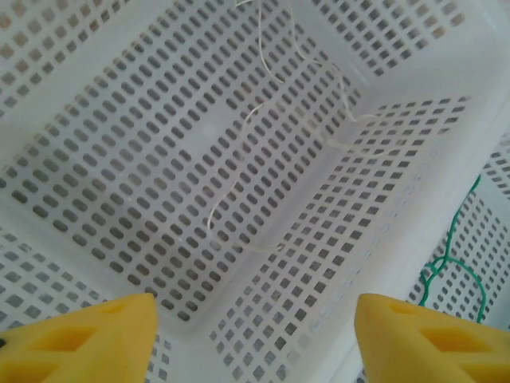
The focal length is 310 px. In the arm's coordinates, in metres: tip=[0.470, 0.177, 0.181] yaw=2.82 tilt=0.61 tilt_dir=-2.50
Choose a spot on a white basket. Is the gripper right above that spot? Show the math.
White basket: at (133, 93)
Spot straight below the gripper: (182, 245)
Gap right in the picture: about -0.036 m
Gap up in the picture: about 0.114 m
Picture right, in the arm's axes = (cos(yaw), sin(yaw)) = (cos(2.82), sin(2.82)) = (-0.949, 0.316)
Picture up, in the arm's axes = (-sin(yaw), cos(yaw)) = (-0.316, -0.949)
Move = gap right * picture right + gap up * picture up = -0.036 * (-0.949, 0.316) + 0.114 * (-0.316, -0.949) = (-0.002, -0.120) m
New position = tip + move = (0.470, 0.177) + (-0.002, -0.120) = (0.468, 0.057) m
Length of the move = sqrt((-0.002)^2 + (-0.120)^2) = 0.120 m
Lined up (within 0.02 m)? 0.120 >= 0.02, so no
